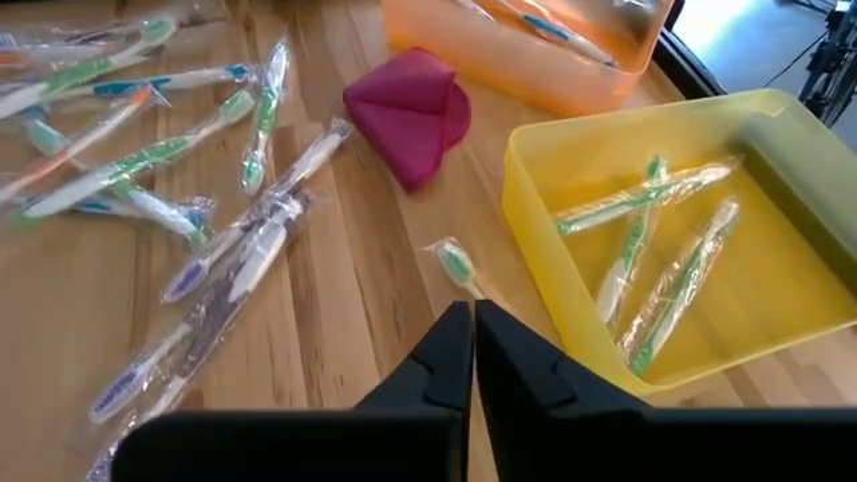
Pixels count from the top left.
I need the width of the magenta cloth.
3.5 inches
Compare the depth of the orange bin at (496, 51) and the green toothbrush at (109, 178); which is closer to the camera?
the green toothbrush
What's the as-the-crow-flies distance from the yellow bin at (774, 299) to the orange bin at (496, 51)?
11.8 inches
